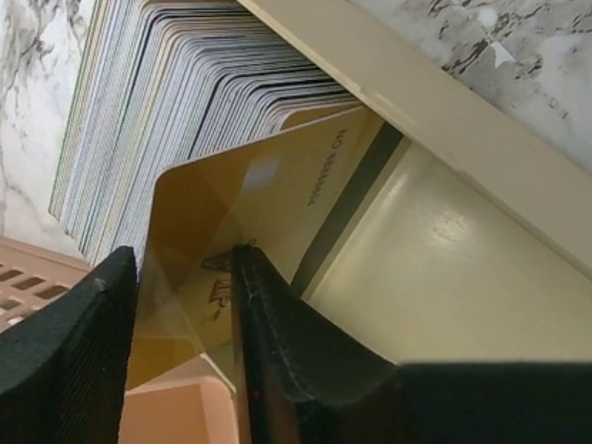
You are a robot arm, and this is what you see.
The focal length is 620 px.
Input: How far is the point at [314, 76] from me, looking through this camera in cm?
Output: 14.5
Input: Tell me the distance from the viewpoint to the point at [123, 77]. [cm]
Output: 15.3
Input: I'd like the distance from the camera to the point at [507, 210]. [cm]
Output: 11.1
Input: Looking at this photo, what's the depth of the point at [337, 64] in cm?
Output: 12.5
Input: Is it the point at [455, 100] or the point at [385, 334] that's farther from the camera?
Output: point at [385, 334]
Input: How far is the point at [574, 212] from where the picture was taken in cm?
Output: 12.4
